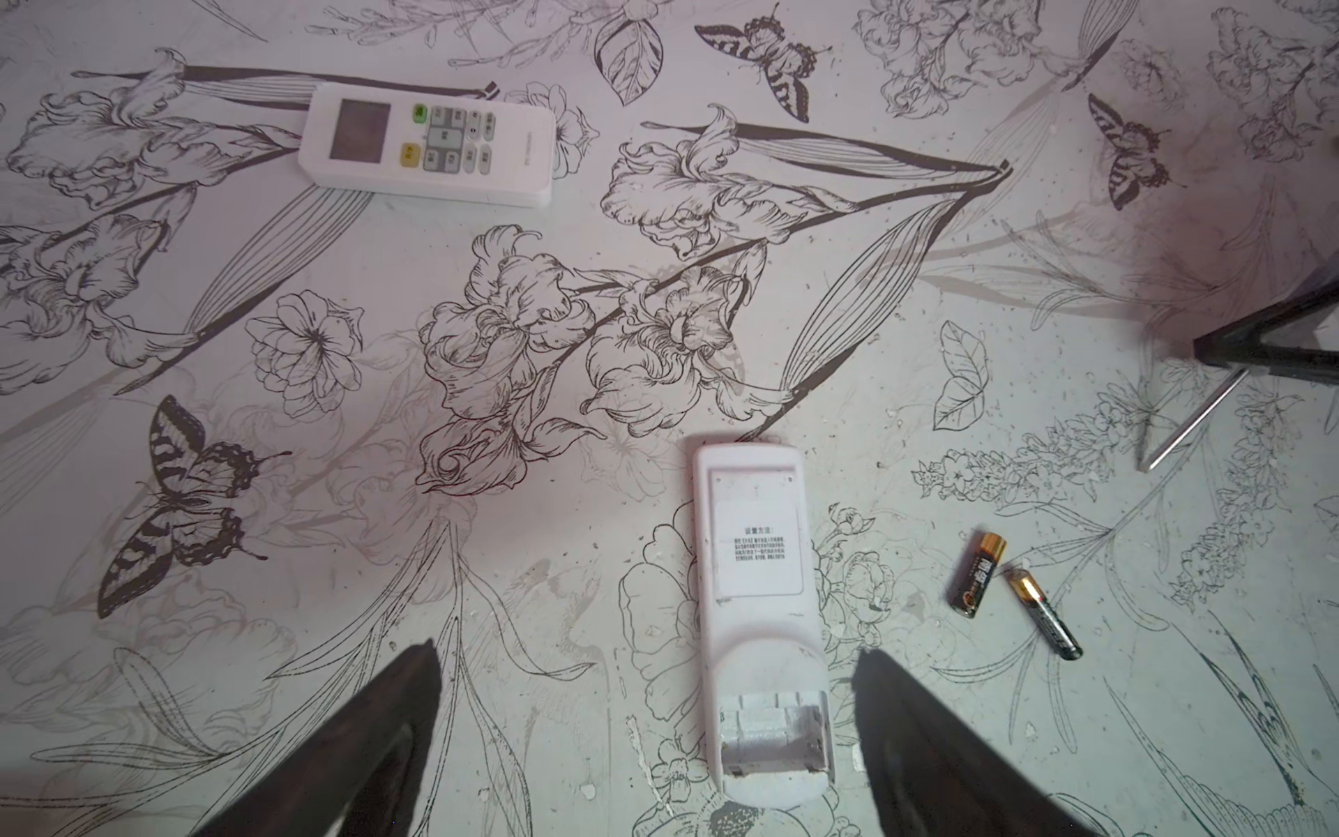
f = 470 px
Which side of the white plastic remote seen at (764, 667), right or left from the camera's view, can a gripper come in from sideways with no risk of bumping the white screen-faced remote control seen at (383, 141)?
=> Right
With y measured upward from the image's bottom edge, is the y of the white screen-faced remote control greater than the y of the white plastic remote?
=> Yes
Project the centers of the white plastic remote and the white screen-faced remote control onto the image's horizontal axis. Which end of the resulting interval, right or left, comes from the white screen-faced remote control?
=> Left
